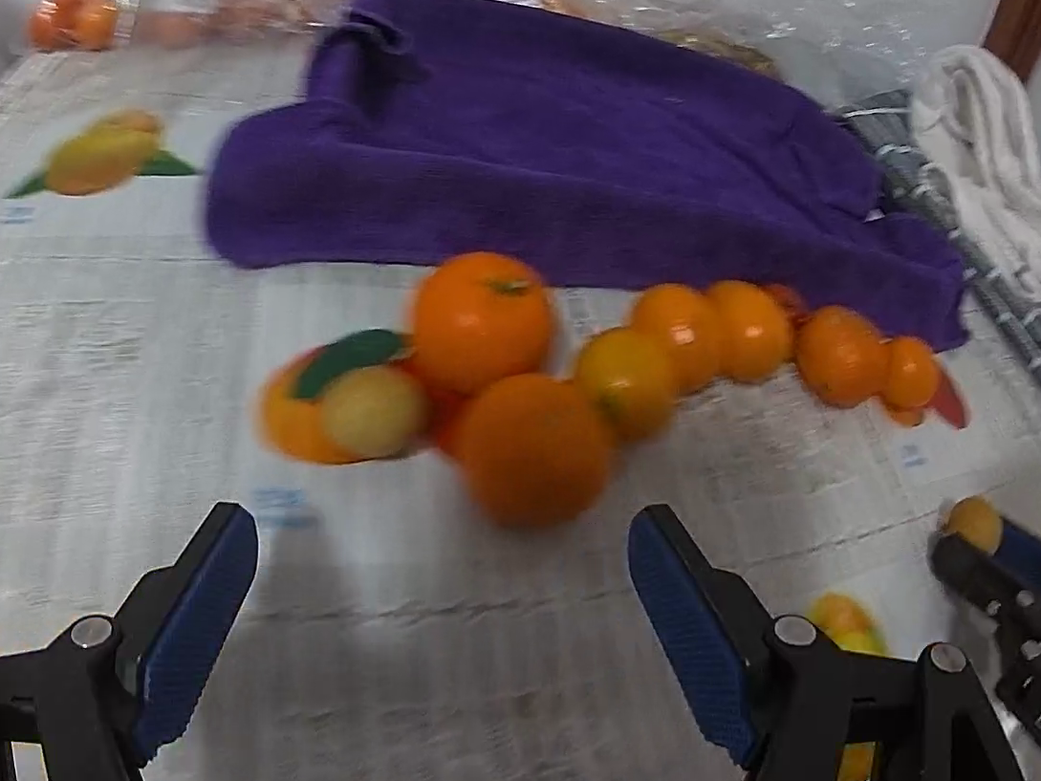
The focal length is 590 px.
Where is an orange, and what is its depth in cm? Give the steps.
Position in the image: (535, 451)
Endpoints: (511, 377), (557, 523)
Apparent size = √((557 − 511)² + (523 − 377)²) = 153 px
True size ≈ 3.7 cm
Distance from the camera = focal length × true size / apparent size = 590 × 3.7 / 153 = 14.3 cm
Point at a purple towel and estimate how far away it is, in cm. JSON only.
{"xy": [609, 158], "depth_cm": 26.7}
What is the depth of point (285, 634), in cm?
11.9
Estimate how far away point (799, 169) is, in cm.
32.0
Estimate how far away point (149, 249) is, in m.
0.19
